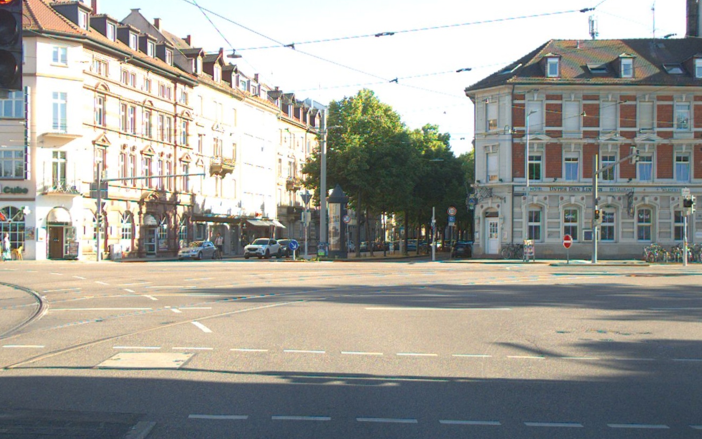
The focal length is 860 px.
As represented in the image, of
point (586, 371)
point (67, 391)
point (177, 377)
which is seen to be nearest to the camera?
point (67, 391)

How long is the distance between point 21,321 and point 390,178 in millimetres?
55731

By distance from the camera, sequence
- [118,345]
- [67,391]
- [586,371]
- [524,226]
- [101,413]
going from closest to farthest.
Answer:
[101,413] < [67,391] < [586,371] < [118,345] < [524,226]

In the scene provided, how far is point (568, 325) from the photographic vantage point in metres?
14.4

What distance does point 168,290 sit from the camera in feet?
69.0

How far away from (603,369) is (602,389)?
1392mm

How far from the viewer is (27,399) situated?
732cm

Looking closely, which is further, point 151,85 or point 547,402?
point 151,85

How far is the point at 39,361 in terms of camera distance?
947 centimetres

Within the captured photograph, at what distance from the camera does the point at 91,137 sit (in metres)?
59.8

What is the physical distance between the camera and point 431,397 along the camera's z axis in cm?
798

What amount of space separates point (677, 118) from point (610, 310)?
46132 millimetres

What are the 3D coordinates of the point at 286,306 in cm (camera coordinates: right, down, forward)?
(-126, 162, 1693)

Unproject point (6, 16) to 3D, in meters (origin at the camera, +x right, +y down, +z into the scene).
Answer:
(-2.43, -1.36, 6.03)

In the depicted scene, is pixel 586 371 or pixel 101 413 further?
pixel 586 371

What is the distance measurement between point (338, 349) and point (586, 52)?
182 ft

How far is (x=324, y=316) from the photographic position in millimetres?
14994

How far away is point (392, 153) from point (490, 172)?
37.7ft

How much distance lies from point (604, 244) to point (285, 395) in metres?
53.3

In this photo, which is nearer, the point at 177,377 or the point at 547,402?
the point at 547,402

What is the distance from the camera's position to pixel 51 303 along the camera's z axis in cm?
1719

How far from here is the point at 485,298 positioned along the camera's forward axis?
1930cm

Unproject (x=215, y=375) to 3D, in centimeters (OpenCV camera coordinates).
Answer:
(-140, 152, 883)
